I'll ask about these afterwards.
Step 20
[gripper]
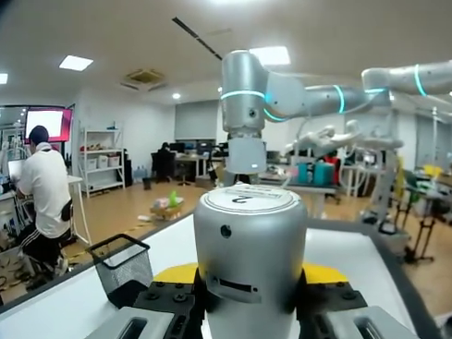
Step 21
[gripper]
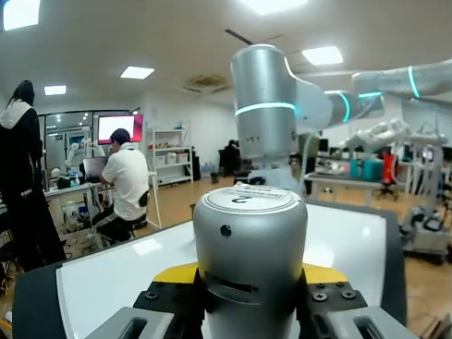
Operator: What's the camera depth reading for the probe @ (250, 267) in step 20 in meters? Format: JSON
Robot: {"answer_m": 0.07}
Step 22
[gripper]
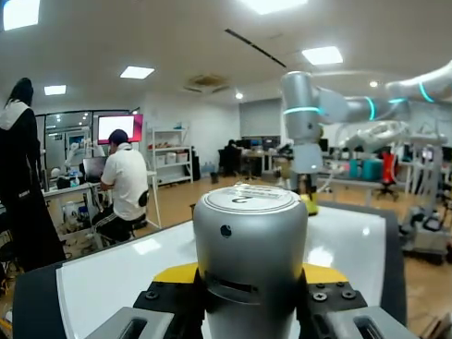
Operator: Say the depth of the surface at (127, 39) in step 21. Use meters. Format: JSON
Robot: {"answer_m": 2.15}
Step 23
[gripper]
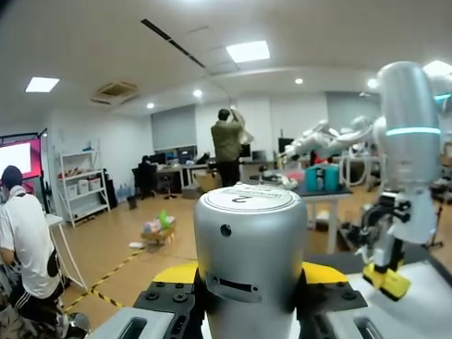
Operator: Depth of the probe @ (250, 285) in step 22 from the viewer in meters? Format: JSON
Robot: {"answer_m": 0.07}
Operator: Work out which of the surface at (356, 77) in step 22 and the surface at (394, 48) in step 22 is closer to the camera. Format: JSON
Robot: {"answer": "surface at (394, 48) in step 22"}
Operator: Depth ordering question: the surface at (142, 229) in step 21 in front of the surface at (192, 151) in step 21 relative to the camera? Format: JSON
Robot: {"answer": true}
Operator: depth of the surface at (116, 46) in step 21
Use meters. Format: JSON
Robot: {"answer_m": 2.27}
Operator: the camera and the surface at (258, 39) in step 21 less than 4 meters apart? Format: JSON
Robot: {"answer": true}
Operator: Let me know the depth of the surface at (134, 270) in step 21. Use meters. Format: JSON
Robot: {"answer_m": 0.36}
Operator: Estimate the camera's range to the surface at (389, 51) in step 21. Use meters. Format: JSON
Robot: {"answer_m": 1.83}
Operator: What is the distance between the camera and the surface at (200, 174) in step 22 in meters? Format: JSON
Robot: {"answer_m": 5.81}
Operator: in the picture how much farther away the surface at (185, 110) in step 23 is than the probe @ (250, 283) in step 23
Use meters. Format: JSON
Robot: {"answer_m": 5.36}
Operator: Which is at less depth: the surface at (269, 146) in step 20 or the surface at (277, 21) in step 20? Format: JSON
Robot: {"answer": "surface at (277, 21) in step 20"}
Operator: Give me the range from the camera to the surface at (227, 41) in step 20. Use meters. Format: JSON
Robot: {"answer_m": 2.48}
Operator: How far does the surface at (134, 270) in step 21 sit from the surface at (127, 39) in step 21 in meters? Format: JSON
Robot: {"answer_m": 3.07}
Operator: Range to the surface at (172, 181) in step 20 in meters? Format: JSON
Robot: {"answer_m": 5.54}
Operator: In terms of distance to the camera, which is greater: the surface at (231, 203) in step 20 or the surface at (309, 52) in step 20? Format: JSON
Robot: {"answer": "surface at (309, 52) in step 20"}
